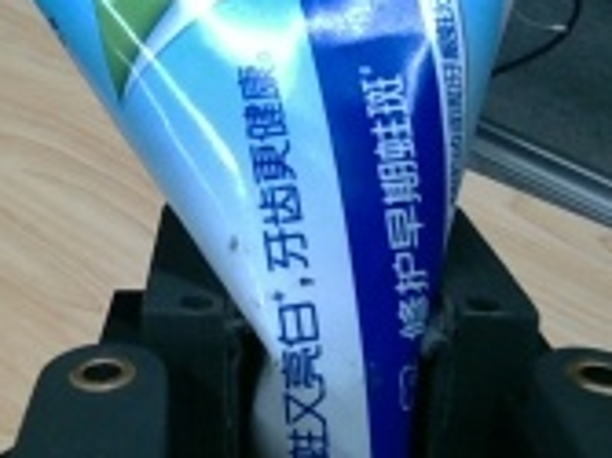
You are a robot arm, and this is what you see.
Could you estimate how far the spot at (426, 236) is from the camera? 79 millimetres.
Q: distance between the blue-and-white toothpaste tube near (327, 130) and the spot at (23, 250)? 355 millimetres.
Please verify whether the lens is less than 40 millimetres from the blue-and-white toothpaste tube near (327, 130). Nope.
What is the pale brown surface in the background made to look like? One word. Wood
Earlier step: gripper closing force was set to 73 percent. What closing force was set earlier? The gripper closing force was set to 73 percent.
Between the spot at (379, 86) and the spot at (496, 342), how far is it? 27 millimetres.
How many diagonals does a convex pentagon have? A convex pentagon has five diagonals.
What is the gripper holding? A blue and white tube
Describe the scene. A blue and white tube printed with Chinese characters sits between the black jaws of a gripper. Behind it is a light wood-grain surface, with a dark area and a thin black cable at the upper right.
